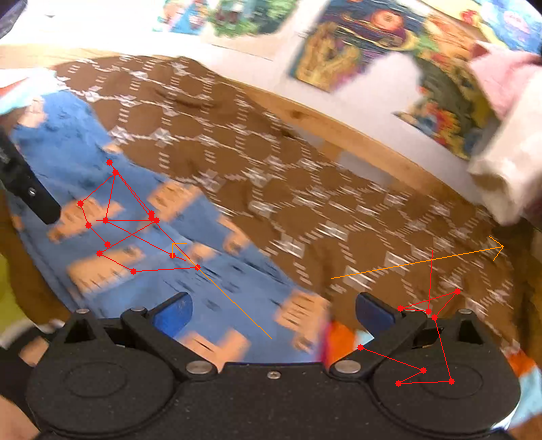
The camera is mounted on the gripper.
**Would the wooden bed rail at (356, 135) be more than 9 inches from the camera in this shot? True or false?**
True

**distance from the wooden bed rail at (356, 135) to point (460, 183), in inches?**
Roughly 12.9 inches in a straight line.

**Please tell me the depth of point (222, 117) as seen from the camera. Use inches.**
Close to 17.7 inches.

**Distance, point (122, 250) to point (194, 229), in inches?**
I'd say 3.5 inches.

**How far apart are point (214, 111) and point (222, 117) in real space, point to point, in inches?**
approx 0.8 inches

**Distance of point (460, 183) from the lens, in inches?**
The camera is 21.2 inches from point (460, 183).

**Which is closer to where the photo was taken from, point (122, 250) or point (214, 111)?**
Point (122, 250).

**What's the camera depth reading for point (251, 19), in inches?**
It's about 20.8 inches away.

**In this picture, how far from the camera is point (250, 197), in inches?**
Depth: 14.6 inches.

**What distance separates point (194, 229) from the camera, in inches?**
11.1 inches, roughly.

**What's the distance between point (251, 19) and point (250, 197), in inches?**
Around 22.9 inches, point to point.

